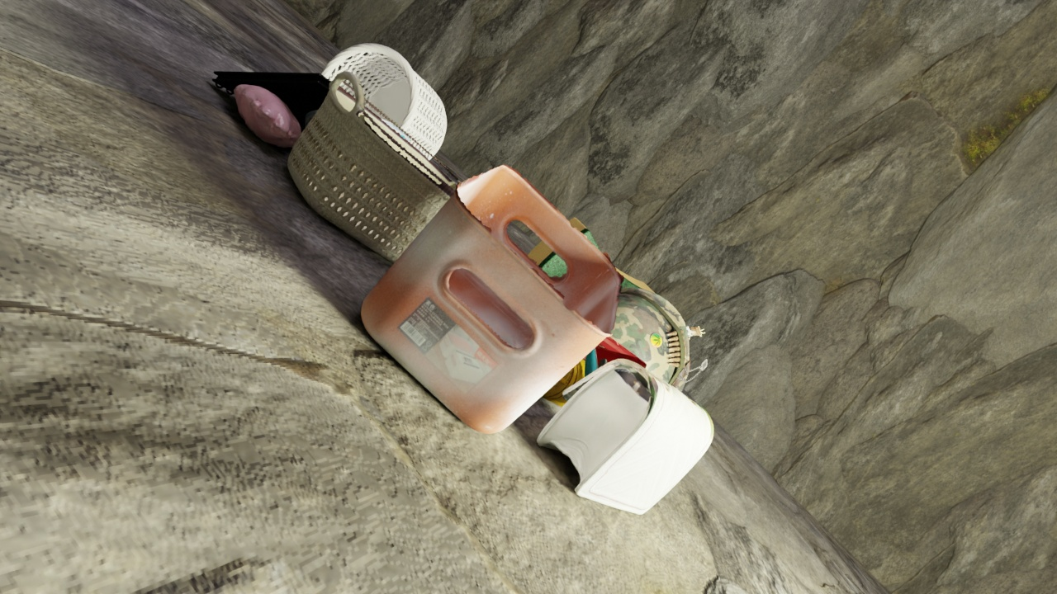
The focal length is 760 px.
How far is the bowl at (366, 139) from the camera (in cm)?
104.3
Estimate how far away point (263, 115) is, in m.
0.890
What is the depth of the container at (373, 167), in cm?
93.1
